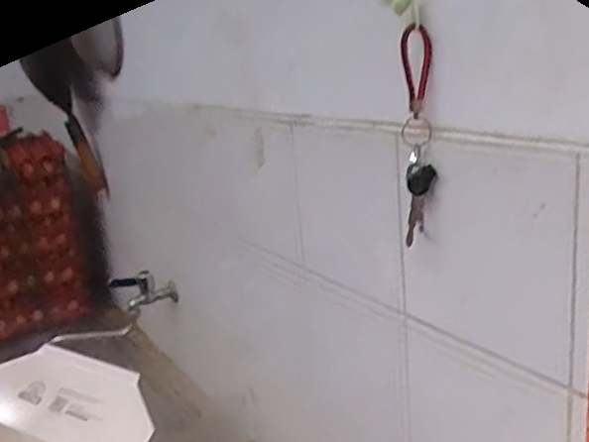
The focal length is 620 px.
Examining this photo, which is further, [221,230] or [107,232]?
[107,232]

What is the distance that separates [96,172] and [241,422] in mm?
719

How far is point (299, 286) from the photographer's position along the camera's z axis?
1.297 metres

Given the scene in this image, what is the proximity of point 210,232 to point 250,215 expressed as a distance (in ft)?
0.276

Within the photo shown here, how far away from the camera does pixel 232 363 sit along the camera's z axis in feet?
4.565

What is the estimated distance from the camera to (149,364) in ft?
4.461

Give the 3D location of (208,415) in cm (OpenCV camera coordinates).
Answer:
(-15.2, 34.6, 110.5)

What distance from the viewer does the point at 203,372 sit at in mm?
1380

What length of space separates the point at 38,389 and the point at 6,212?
762mm

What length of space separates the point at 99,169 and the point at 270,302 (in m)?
0.529

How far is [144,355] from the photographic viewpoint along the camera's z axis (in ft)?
4.423

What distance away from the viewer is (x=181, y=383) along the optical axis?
4.400 feet

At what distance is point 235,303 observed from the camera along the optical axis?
4.421 ft

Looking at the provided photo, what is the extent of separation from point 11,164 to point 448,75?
1086 mm

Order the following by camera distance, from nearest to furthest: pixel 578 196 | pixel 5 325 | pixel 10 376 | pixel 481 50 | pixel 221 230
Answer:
1. pixel 578 196
2. pixel 481 50
3. pixel 10 376
4. pixel 221 230
5. pixel 5 325

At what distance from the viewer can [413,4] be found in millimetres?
544

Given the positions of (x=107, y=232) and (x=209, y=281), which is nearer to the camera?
(x=209, y=281)

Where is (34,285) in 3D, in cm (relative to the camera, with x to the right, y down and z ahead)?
(-67.2, 16.8, 160.8)

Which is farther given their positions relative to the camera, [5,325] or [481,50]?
[5,325]

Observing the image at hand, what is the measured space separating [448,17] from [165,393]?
1031 millimetres

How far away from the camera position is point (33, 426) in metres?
0.848

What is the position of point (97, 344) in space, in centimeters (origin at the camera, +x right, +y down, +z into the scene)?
(-40.8, 25.6, 128.9)

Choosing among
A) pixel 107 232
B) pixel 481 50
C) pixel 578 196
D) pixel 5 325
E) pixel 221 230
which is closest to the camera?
pixel 578 196
